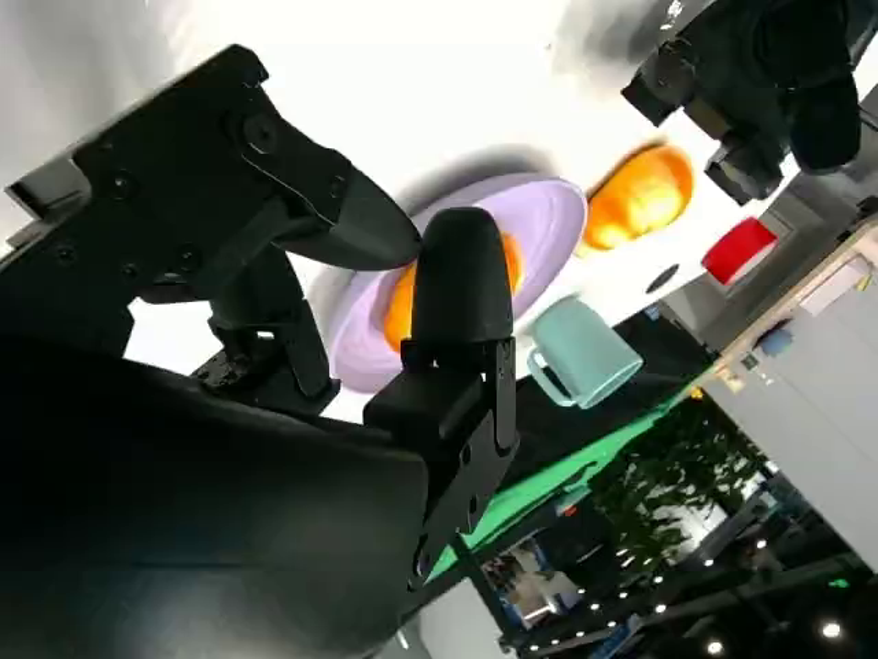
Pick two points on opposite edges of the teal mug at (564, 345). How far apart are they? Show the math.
Physical span ≈ 10.5 cm
Edge pixels: (538, 319), (611, 392)
Span in pixels = sqrt((611 - 538)^2 + (392 - 319)^2) = 103 px
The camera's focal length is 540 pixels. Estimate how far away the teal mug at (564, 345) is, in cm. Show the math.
Depth = focal length * physical span / span in pixels = 540 * 10.5 / 103 = 55.0 cm
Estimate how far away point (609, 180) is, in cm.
39.0
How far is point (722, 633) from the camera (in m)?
4.37
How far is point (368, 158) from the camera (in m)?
0.23
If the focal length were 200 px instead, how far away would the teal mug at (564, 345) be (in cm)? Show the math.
Depth = focal length * physical span / span in pixels = 200 * 10.5 / 103 = 20.4 cm
